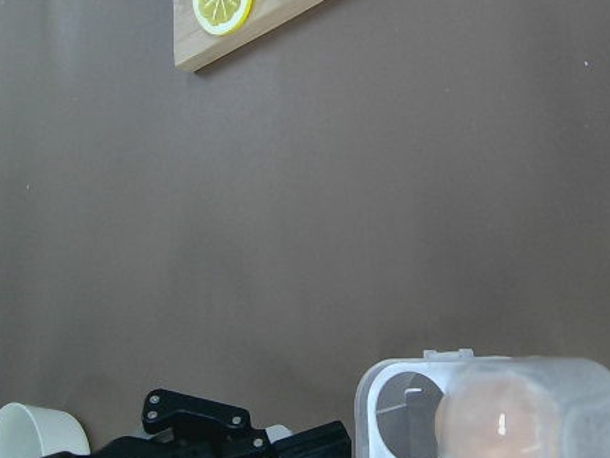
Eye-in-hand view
Checking: how far is pixel 271,298 from my camera right now? Answer in a sentence.
Answer: Pixel 271,298 appears at a camera distance of 413 millimetres.
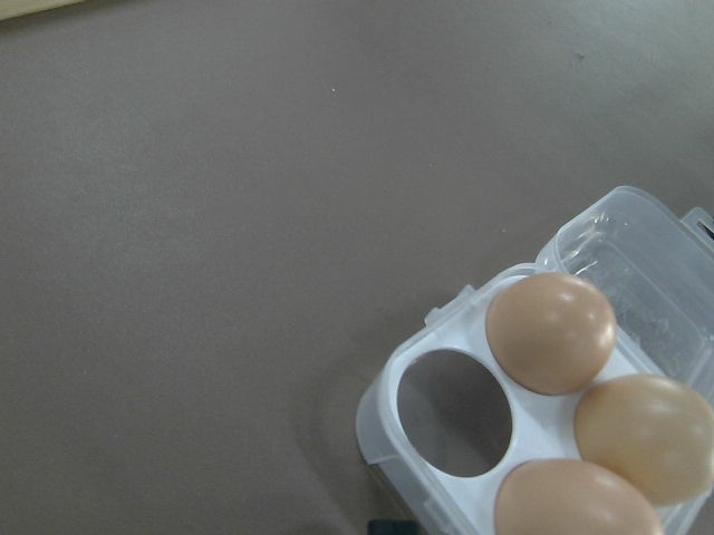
Checking: how far is pixel 495,18 from my camera right now? Answer in a sentence.
Answer: Pixel 495,18 appears at a camera distance of 367 millimetres.
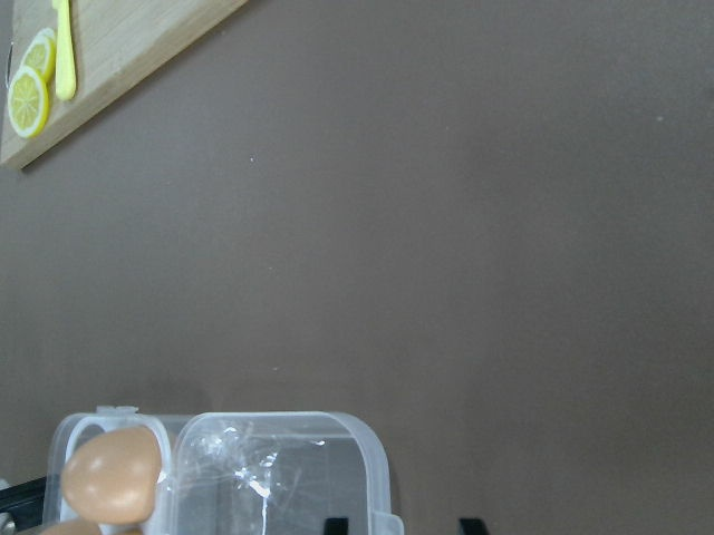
Checking: how far is pixel 115,504 from my camera right now? Answer in a sentence.
Answer: Pixel 115,504 appears at a camera distance of 224 millimetres.
